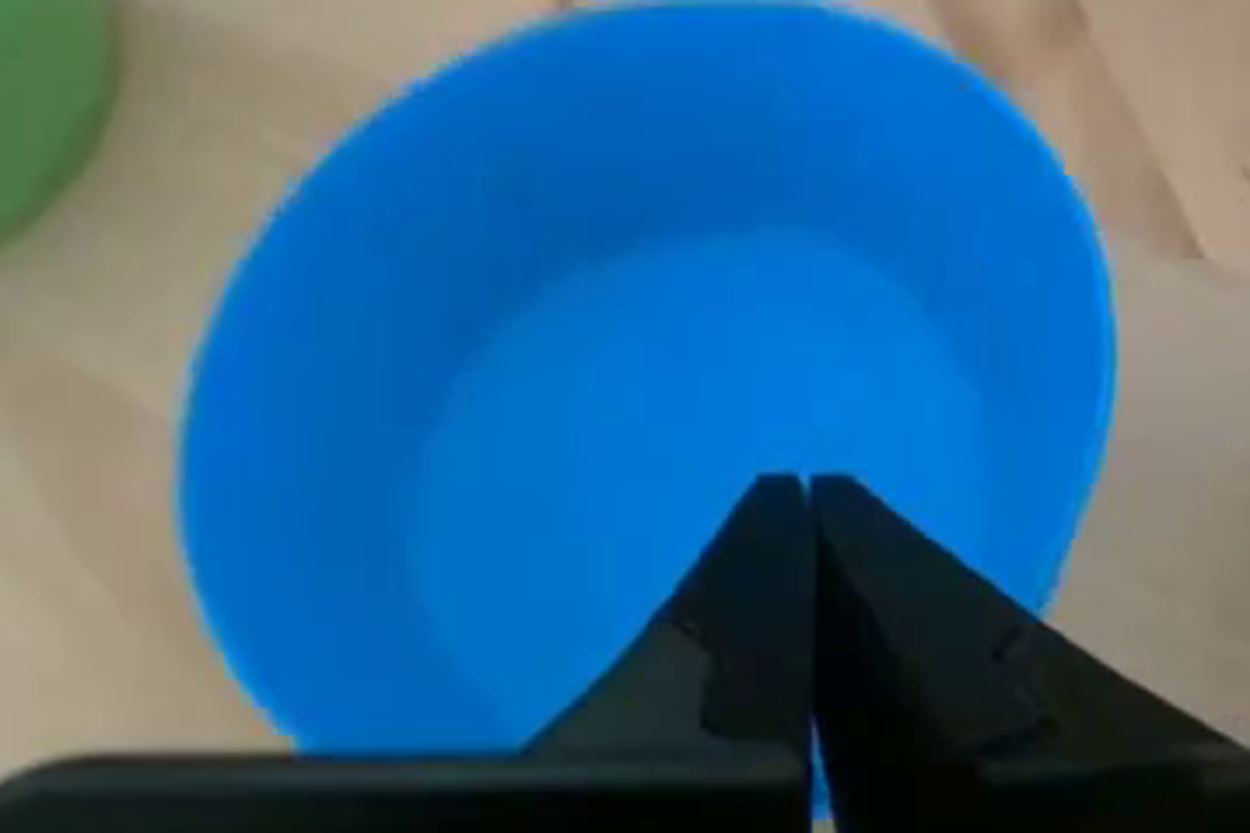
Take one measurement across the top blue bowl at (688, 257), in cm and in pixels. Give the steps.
True span ~ 12.1 cm
Edges: (183, 477), (1093, 233)
Span in pixels = sqrt((1093 - 183)**2 + (477 - 233)**2) = 942 px
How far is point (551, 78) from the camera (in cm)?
17.4
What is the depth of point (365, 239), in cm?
17.2
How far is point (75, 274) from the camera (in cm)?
24.1
